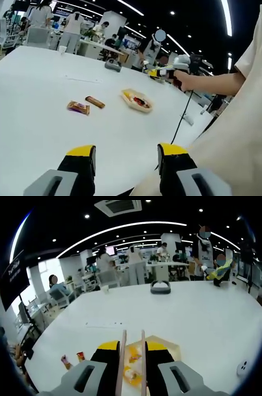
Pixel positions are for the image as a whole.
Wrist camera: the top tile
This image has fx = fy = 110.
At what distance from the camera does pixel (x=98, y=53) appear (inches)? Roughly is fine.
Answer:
111 in.
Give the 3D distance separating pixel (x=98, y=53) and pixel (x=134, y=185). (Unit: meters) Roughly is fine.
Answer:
3.08 m.
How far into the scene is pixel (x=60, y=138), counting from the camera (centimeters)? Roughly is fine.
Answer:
25 cm.
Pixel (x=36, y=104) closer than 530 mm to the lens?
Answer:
Yes.
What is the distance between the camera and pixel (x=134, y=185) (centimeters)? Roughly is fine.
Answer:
23 cm.
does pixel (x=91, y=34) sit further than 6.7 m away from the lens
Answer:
No.
